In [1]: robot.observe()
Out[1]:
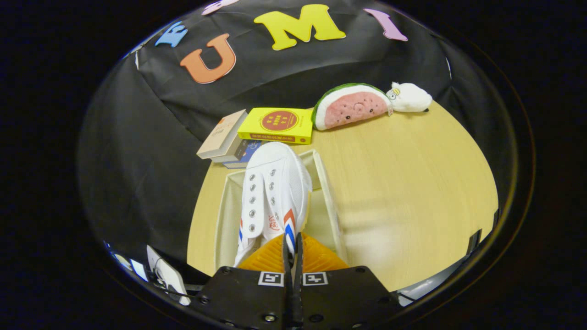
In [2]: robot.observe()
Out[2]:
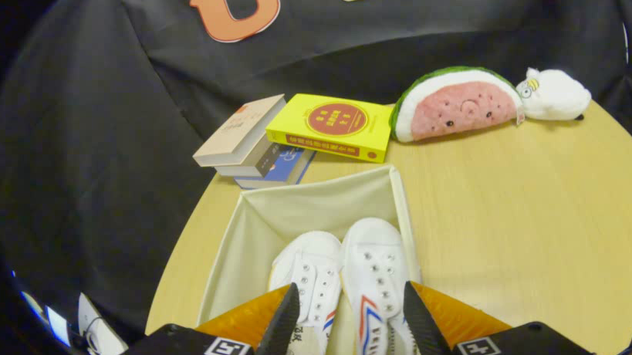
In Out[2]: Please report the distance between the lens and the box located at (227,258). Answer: 242 mm
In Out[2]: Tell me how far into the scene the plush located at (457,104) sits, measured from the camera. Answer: 408 mm
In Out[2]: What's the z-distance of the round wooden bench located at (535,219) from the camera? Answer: 262 mm
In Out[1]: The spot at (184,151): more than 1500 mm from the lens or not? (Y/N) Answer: N
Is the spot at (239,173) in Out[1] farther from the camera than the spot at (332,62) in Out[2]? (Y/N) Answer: N
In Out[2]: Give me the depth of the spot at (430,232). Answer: 339 mm
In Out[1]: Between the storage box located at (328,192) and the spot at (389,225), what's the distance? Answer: 210 mm
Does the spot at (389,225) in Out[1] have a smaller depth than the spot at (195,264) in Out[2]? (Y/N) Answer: Y
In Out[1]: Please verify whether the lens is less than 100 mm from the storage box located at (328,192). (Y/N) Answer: N
